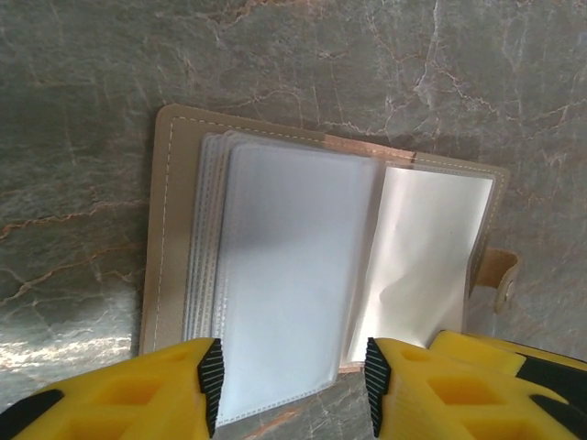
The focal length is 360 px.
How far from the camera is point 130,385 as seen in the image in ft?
0.234

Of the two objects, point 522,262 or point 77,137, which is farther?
point 522,262

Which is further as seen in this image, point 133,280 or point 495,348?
point 495,348

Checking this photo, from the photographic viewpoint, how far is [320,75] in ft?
0.416

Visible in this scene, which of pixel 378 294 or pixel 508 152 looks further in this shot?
pixel 508 152

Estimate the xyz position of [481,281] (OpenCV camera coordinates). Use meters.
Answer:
(0.118, 0.037, 0.219)

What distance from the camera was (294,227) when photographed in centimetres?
12.7

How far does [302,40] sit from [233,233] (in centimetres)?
6.8

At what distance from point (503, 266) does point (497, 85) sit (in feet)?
0.357

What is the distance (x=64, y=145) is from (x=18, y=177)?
0.043 ft

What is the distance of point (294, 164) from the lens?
0.121 metres

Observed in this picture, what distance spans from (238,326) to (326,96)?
8.8 cm

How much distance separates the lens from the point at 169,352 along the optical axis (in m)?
0.081

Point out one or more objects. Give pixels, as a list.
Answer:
- clear sleeves (293, 275)

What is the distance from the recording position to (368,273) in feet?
0.508

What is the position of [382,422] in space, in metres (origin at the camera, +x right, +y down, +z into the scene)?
(0.022, 0.047, 0.083)

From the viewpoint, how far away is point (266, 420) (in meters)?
0.152

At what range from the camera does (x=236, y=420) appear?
0.135 metres
